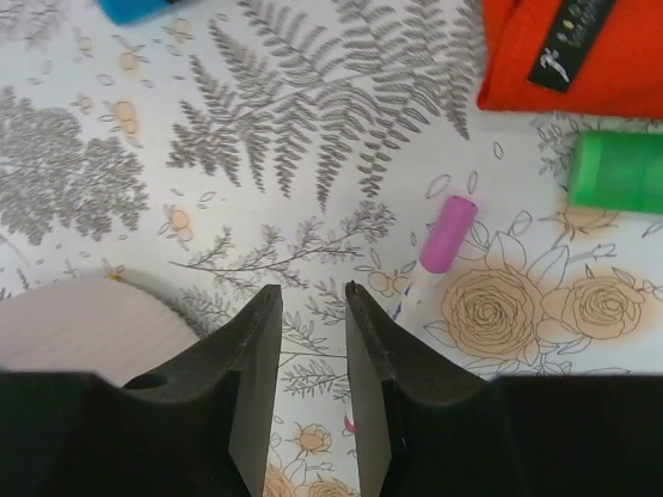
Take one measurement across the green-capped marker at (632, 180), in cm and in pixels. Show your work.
True size ≈ 2.5 cm
Opposite edges: (629, 210), (637, 133)
Size in pixels = sqrt((637 - 629)^2 + (210 - 133)^2) = 77 px
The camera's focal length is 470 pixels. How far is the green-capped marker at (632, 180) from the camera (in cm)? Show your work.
Distance = focal length * true size / size in pixels = 470 * 2.5 / 77 = 15.3 cm
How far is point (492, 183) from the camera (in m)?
0.180
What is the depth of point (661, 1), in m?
0.123
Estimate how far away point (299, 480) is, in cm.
25.7
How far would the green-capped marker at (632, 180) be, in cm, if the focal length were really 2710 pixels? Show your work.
Distance = focal length * true size / size in pixels = 2710 * 2.5 / 77 = 88.0 cm
